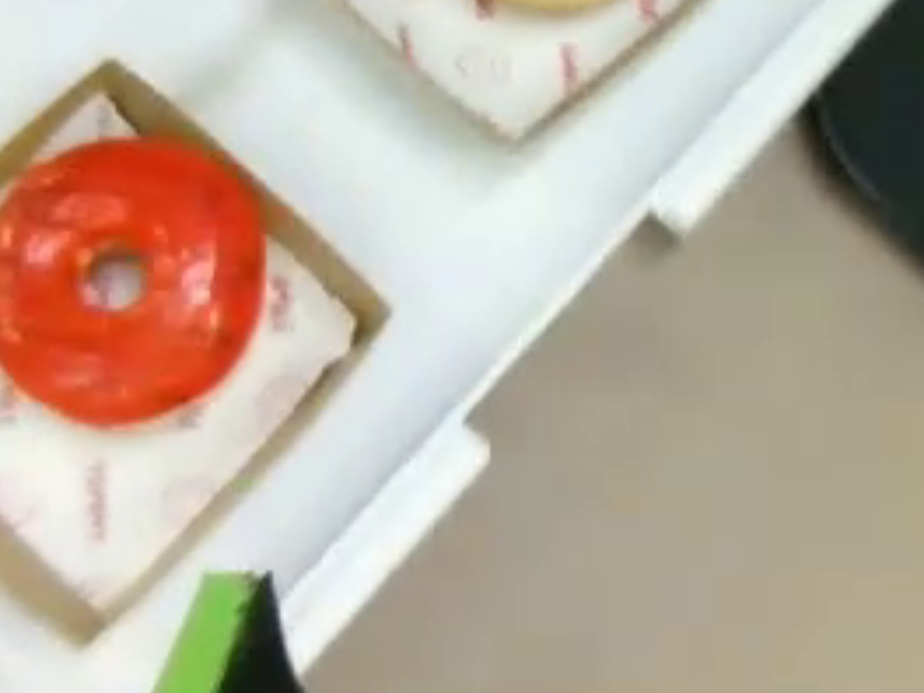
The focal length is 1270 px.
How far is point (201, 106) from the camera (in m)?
0.432
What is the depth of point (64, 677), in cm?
35.0
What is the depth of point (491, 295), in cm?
42.5
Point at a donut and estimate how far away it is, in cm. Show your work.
Location: (120, 264)
Edge pixels: (120, 138), (120, 425)
Size in pixels = 425 - 138 = 287 px
Physical size ≈ 9.1 cm
Distance = focal length * physical size / size in pixels = 1270 * 9.1 / 287 = 40.3 cm
